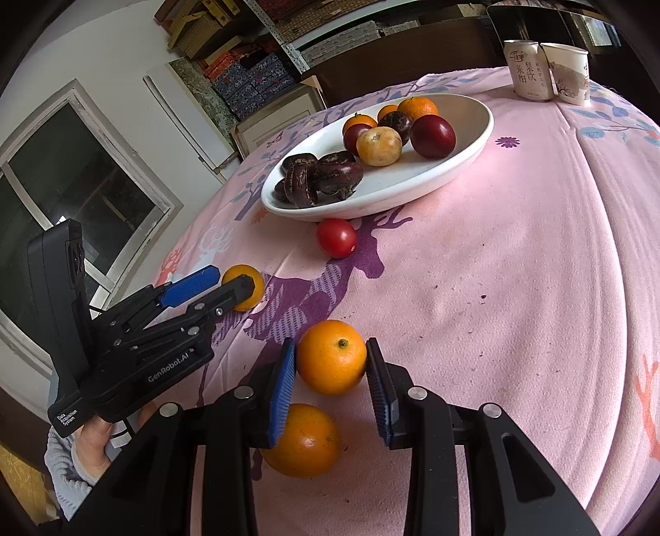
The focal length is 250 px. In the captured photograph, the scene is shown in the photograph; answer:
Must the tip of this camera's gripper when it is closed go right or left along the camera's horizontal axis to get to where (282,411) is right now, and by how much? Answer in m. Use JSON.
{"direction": "left", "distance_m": 0.018}

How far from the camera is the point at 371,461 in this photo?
95mm

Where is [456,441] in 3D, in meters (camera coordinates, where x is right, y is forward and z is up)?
(0.040, 0.062, -0.051)

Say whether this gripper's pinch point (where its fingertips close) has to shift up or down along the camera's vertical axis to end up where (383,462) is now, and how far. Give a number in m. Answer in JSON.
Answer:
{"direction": "down", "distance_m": 0.045}

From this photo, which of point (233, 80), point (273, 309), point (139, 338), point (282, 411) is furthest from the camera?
point (233, 80)

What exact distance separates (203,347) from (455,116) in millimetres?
314

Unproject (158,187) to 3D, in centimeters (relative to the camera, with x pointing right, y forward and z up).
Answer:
(-95.1, 109.0, 51.3)

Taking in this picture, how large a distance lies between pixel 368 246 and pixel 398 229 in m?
0.03

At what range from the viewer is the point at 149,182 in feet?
3.46

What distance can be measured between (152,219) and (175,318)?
4.580 ft

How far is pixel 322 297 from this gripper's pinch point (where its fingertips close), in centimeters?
5.3

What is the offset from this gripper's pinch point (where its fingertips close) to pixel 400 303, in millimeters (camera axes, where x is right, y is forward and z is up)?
(38, 13, 24)

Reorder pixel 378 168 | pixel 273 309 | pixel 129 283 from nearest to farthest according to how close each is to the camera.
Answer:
pixel 273 309 < pixel 378 168 < pixel 129 283

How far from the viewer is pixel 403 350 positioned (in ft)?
0.41

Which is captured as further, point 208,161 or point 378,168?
point 208,161

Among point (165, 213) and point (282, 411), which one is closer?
point (282, 411)

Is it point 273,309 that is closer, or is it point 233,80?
point 273,309

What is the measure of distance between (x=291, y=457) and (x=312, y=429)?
16 mm

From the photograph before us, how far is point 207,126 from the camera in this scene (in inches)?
47.31

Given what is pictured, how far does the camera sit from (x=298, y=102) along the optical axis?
1025 millimetres

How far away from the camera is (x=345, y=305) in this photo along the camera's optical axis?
0.527ft

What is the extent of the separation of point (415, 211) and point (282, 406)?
15.7 centimetres

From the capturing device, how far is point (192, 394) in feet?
0.59

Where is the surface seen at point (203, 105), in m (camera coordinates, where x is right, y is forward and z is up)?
(-0.794, 1.139, 1.085)

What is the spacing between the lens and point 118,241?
3.846ft

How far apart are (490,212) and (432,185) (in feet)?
0.15

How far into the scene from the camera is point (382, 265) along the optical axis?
0.545ft
